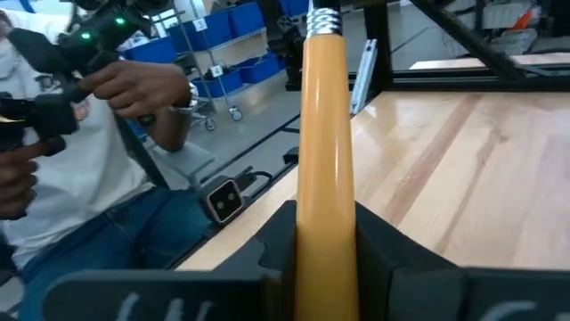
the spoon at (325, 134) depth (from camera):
3.6 inches
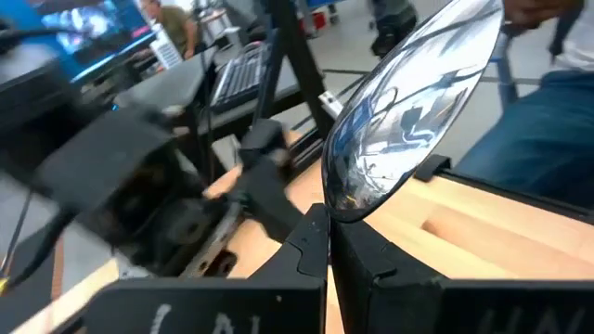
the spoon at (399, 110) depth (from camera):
3.3 inches
